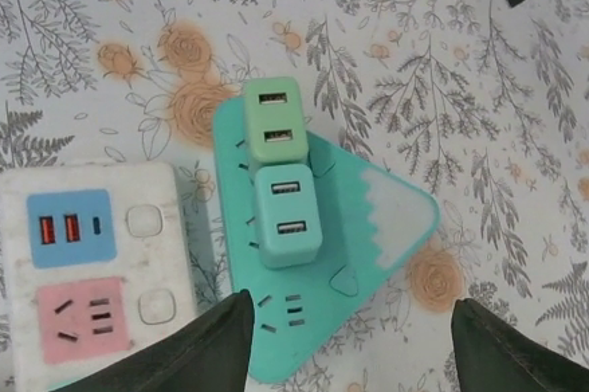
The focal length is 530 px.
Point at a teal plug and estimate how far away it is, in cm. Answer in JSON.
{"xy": [285, 195], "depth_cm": 23.1}
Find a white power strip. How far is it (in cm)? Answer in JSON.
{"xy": [97, 275], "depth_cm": 23.9}
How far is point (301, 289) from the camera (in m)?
0.268
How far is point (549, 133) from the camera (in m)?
0.412
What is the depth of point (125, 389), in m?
0.080
